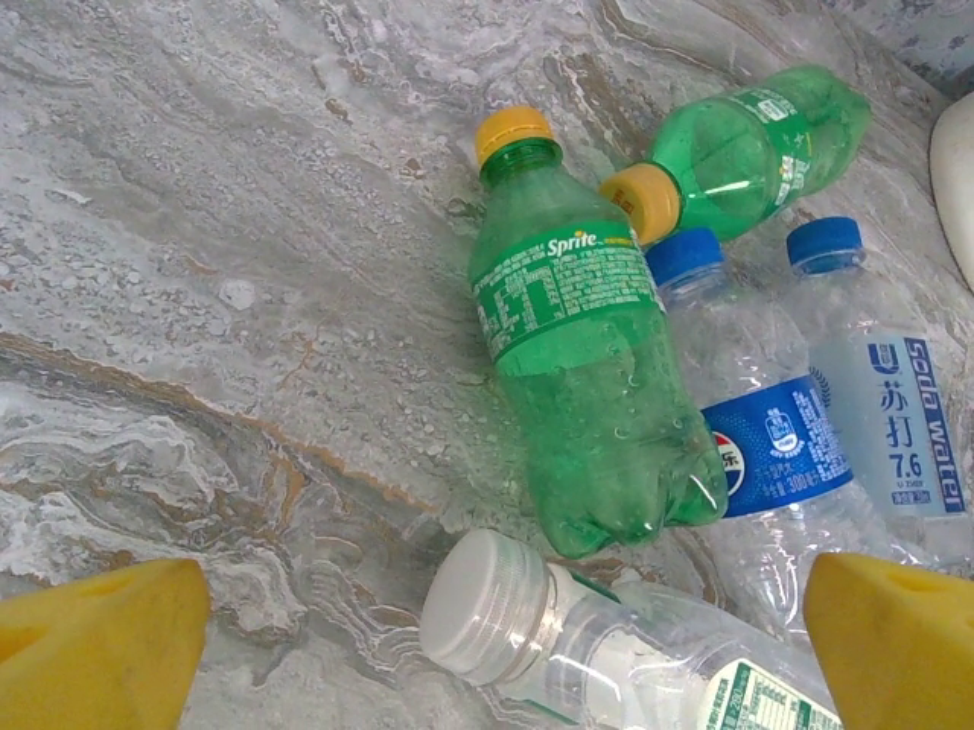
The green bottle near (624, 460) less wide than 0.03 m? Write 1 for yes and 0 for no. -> 0
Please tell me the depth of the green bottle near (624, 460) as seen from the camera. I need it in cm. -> 17.1 cm
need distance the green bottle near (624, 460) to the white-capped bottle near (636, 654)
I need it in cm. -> 5.6 cm
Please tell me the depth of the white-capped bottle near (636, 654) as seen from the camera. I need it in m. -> 0.171 m
